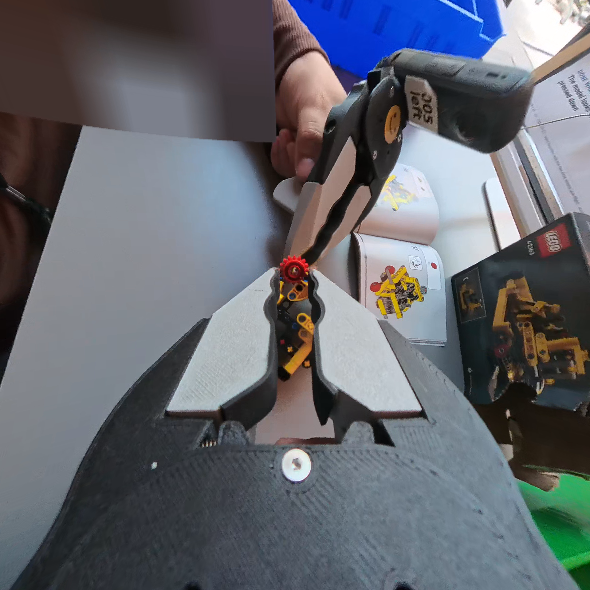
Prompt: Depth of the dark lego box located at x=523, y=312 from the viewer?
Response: Approximately 8.0 inches

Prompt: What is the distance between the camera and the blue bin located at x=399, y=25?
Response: Approximately 11.9 inches

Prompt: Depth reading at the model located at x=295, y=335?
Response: Approximately 6.9 inches

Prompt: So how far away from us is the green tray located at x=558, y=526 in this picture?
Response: Approximately 6.0 inches

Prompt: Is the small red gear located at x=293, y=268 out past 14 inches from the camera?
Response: No

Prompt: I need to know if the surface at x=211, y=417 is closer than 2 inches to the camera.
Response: No

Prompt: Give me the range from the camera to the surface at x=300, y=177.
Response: Approximately 7.7 inches

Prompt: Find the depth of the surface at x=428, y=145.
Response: Approximately 14.3 inches

